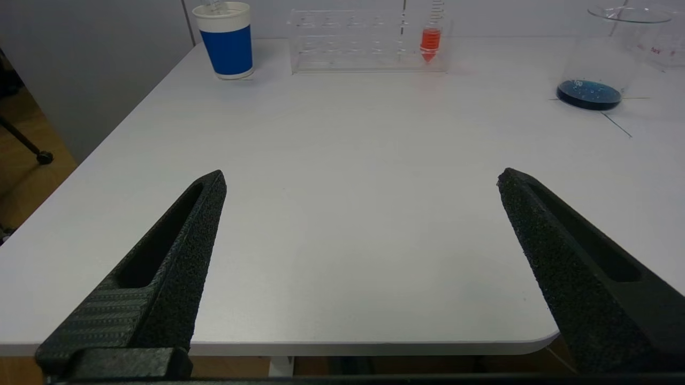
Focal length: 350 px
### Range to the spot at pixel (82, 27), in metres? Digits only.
0.700

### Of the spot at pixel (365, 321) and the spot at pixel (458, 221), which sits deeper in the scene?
spot at pixel (458, 221)

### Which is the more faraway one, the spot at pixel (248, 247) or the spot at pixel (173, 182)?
spot at pixel (173, 182)

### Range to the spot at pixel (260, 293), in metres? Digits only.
0.244

